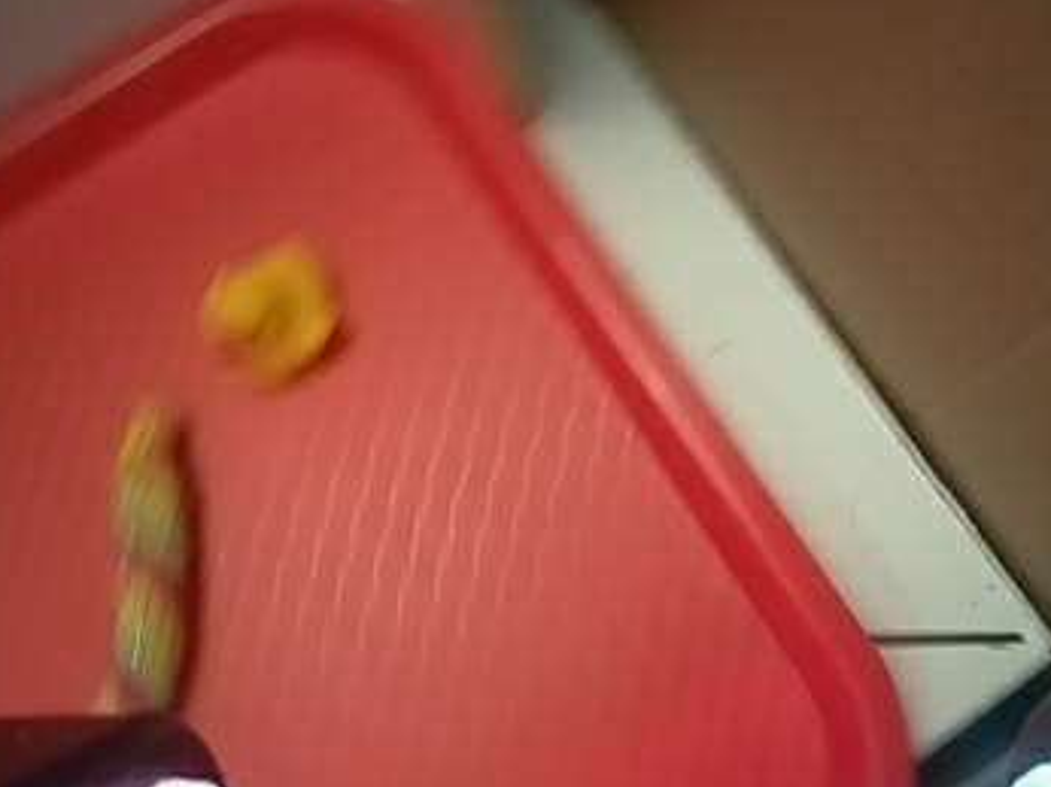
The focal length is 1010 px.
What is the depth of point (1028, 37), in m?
0.153
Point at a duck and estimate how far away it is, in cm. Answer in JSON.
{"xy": [274, 314], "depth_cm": 26.9}
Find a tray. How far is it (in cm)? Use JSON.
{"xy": [581, 591], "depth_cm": 25.6}
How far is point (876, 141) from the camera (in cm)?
20.3
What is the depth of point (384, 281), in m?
0.273
